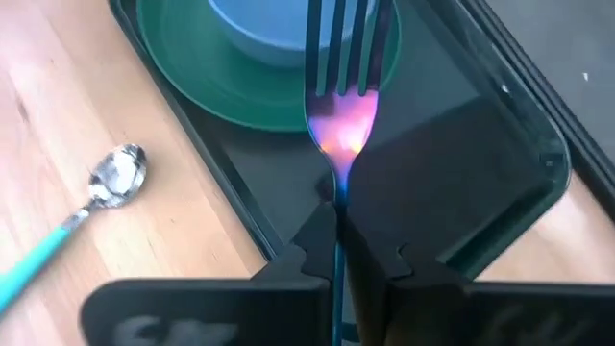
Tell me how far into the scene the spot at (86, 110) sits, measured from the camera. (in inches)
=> That's 10.8 inches.
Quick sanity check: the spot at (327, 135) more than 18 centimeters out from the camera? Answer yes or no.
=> no
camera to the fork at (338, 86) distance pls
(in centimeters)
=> Maybe 10.5 centimeters.
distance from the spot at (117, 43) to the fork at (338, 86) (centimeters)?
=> My estimate is 29.0 centimeters.
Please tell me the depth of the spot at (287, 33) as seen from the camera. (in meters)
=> Roughly 0.304 meters from the viewpoint.
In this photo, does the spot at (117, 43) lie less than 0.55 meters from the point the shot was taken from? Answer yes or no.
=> yes
